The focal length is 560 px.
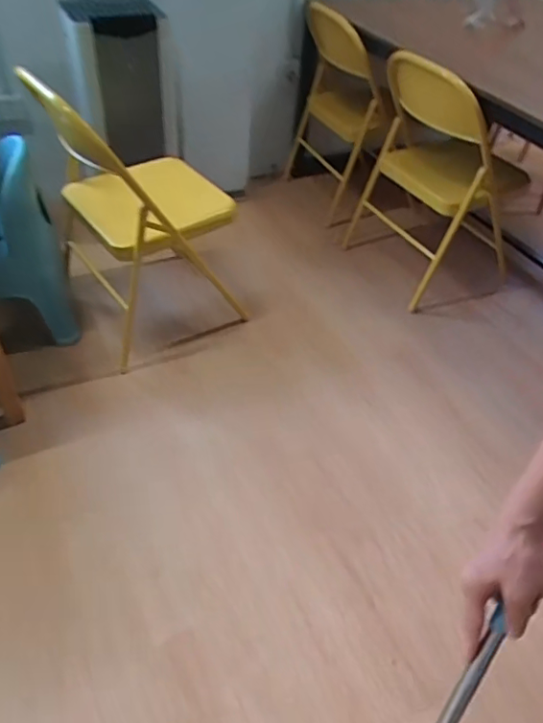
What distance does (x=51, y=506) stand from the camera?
4.336 feet

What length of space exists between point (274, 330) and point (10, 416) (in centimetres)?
85.5

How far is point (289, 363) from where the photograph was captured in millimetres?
1855

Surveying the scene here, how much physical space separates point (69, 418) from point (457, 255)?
54.38 inches

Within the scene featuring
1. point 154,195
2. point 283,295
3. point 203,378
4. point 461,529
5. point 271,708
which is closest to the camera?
point 271,708

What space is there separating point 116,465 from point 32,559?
323 mm

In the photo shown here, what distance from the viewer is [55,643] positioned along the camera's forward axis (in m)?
1.14

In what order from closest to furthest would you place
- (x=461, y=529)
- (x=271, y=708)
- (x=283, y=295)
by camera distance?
1. (x=271, y=708)
2. (x=461, y=529)
3. (x=283, y=295)

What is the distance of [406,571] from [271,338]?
0.88 meters

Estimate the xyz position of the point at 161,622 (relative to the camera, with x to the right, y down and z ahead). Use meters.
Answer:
(-0.227, 0.541, 1.160)

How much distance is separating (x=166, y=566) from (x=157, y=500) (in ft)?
0.65

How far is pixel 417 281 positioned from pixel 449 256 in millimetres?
162

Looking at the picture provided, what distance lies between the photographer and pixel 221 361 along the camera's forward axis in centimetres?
181.7

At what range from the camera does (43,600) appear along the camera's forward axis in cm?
117.8

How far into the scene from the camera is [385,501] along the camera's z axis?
1525 mm

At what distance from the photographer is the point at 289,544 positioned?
4.461ft

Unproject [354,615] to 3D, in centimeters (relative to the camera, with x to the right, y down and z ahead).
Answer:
(17.6, 53.8, 118.9)

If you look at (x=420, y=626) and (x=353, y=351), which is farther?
(x=353, y=351)

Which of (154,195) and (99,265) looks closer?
(154,195)

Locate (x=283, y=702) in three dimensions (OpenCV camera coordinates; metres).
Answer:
(0.023, 0.640, 1.052)

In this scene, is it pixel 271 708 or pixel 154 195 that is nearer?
pixel 271 708

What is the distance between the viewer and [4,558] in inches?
47.91

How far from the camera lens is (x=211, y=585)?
124.4 centimetres
